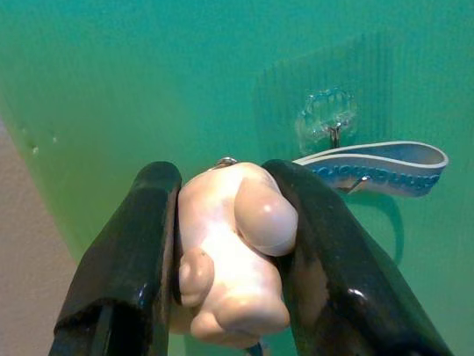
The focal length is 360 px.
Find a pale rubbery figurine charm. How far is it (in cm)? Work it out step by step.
Position in the image: (237, 221)
Edge pixels: (181, 250), (277, 255)
Size in pixels = sqrt((277 - 181)**2 + (255 - 250)**2) = 96 px
Actual size ~ 2.0 cm
Distance from the camera = focal length * actual size / size in pixels = 360 * 2.0 / 96 = 7.5 cm
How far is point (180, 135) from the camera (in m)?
0.109
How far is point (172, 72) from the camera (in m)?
0.102
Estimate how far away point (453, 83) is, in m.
0.126
